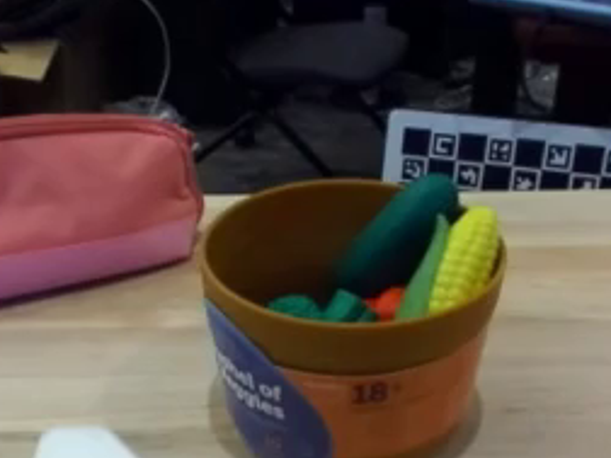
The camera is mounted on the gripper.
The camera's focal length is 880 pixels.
[request] please estimate depth for the surface at [144, 197]
Tell me briefly.
[reply] That's 57.6cm.
[request] Tell me the distance from the viewpoint to the orange-brown bucket at [345, 345]. Tell me briefly.
[reply] It's roughly 35.8cm from the lens.
[request] Which has the larger distance to the camera, the surface at [168, 284] or the surface at [452, 117]? Tell me briefly.
[reply] It would be the surface at [452, 117].
[request] Do you think the surface at [95, 73] or the surface at [377, 333] is closer to the camera? Tell me briefly.
[reply] I'd say the surface at [377, 333].
[request] For the surface at [549, 141] and the surface at [78, 277], which is farther from the camera? Tell me briefly.
[reply] It's the surface at [549, 141].
